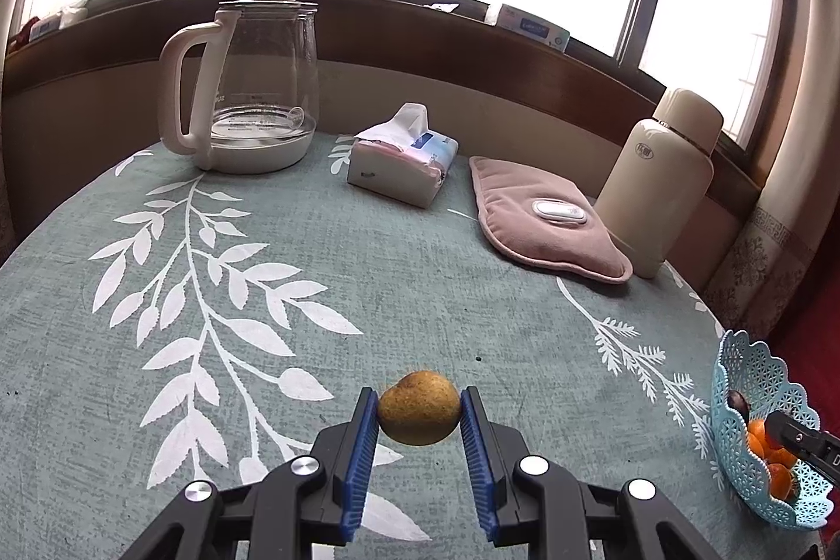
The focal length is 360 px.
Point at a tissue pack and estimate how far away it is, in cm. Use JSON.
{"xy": [401, 161], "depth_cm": 33.2}
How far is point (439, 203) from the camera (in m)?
0.376
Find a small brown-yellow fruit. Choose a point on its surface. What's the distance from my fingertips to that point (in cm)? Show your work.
Where the fingertips would meet: at (418, 399), depth ~ 13.1 cm
Small brown-yellow fruit: at (421, 409), depth ~ 10.9 cm
Forward = object depth - fingertip depth = 10.9 - 13.1 = -2.2 cm
Right of the fingertips ~ 0.1 cm
Down from the fingertips ~ -0.2 cm
Distance = sqrt(forward**2 + right**2 + down**2) = sqrt((-2.2)**2 + 0.1**2 + (-0.2)**2) = 2.2 cm
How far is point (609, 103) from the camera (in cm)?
50.7
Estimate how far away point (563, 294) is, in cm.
29.8
